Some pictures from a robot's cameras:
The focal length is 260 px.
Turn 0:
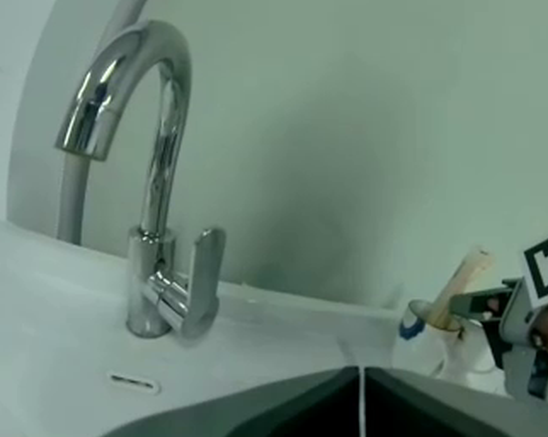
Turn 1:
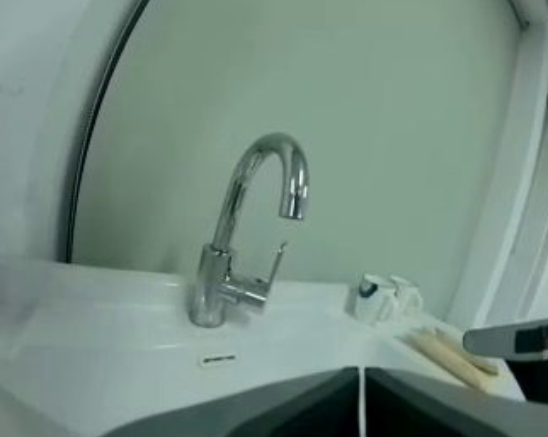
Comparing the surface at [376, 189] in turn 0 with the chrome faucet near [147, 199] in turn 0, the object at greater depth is the surface at [376, 189] in turn 0.
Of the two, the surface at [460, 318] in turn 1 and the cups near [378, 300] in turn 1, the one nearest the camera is the cups near [378, 300] in turn 1.
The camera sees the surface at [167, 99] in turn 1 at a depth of 458 mm.
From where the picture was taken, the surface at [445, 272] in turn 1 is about 987 mm away.
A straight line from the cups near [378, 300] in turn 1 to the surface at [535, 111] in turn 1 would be 1444 mm long.
